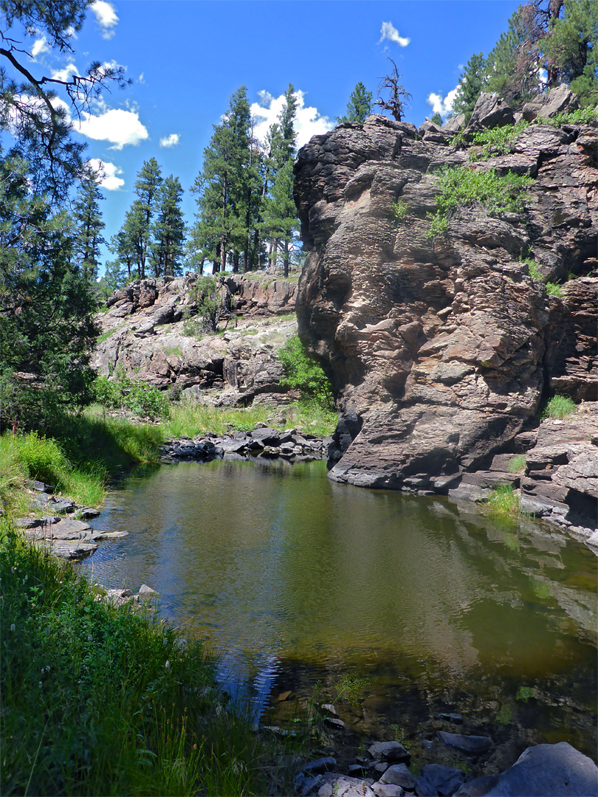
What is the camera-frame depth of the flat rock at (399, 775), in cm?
315.6
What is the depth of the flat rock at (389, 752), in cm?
345.3
